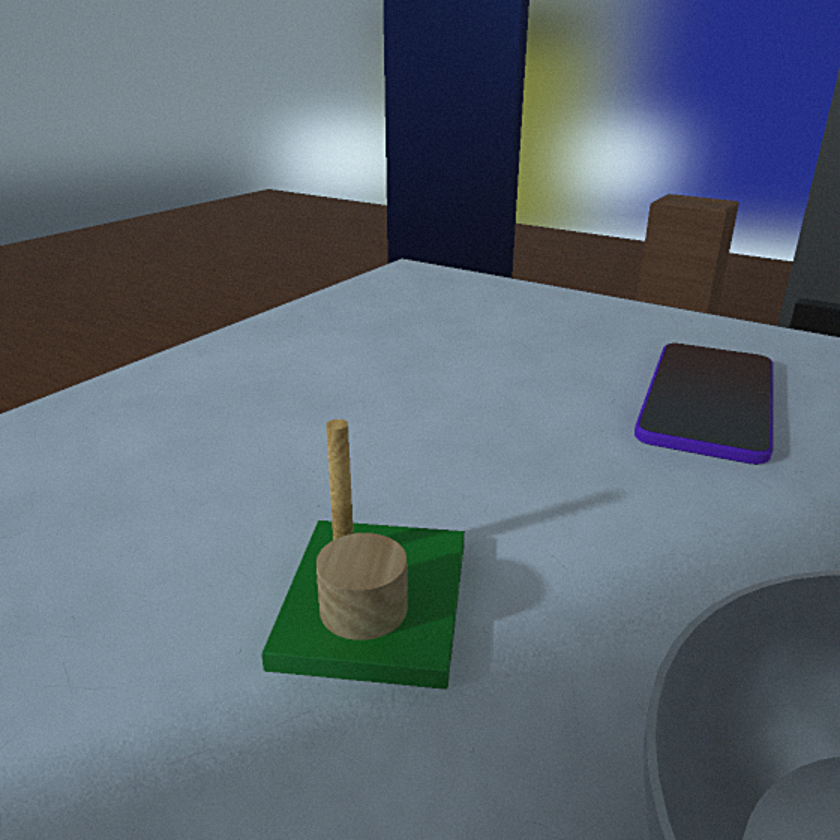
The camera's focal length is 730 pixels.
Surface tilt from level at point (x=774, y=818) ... 0°
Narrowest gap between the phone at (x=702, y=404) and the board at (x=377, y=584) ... 14.0 cm
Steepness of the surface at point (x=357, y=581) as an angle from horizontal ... 0°
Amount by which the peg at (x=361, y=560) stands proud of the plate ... 2.3 cm
